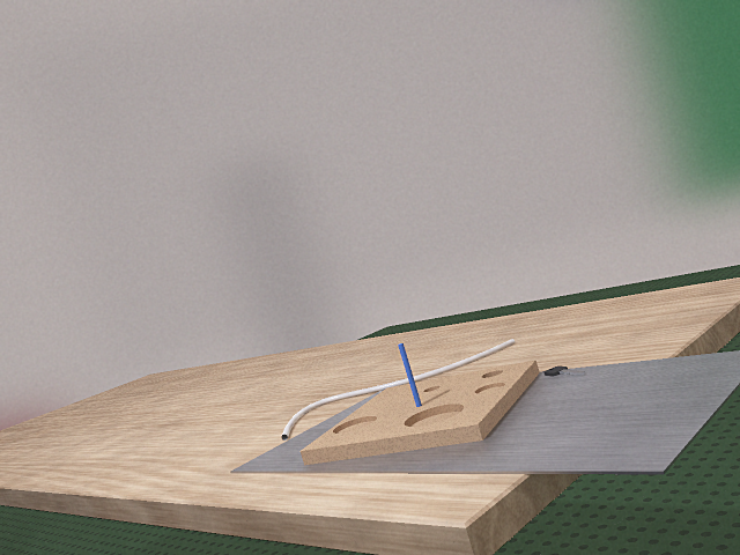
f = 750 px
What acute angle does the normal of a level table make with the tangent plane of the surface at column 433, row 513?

~90 deg.

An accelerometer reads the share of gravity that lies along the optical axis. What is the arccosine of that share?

~87 deg.

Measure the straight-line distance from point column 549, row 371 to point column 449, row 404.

~113 millimeters.

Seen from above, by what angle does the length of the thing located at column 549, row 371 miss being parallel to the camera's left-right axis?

~68 deg.

